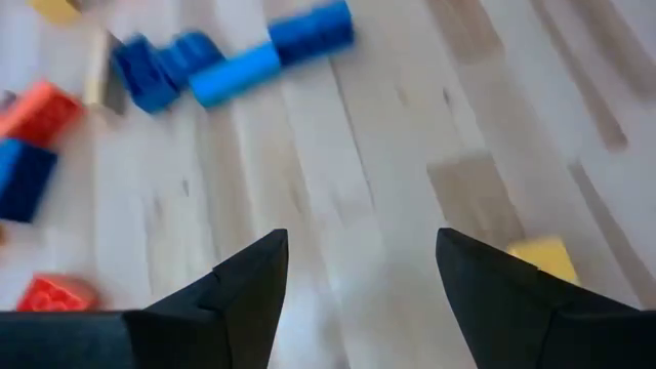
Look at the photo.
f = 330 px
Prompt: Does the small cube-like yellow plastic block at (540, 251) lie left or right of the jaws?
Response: For the small cube-like yellow plastic block at (540, 251), it's right.

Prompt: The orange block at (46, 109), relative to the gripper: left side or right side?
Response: The orange block at (46, 109)? left.

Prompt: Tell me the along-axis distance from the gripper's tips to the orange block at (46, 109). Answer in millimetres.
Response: 188 mm ahead.

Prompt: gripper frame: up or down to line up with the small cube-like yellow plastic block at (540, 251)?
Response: To aim directly at the small cube-like yellow plastic block at (540, 251), the end effector must shift, in its own frame, down.

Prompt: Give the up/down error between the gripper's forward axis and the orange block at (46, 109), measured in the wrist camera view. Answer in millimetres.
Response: You need 23 mm up.

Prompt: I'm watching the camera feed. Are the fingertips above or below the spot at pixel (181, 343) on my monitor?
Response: In the picture, the fingertips are above the spot at pixel (181, 343).

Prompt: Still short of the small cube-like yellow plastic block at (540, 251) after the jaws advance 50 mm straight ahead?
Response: Yep

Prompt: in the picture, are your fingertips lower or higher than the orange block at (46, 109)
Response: The fingertips are lower in the picture.

